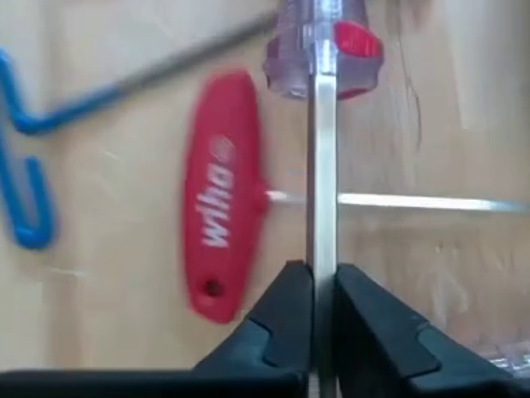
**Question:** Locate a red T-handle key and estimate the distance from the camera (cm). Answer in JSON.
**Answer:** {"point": [218, 191], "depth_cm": 14.0}

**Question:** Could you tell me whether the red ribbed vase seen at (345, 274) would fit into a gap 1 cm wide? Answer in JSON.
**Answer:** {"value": null}

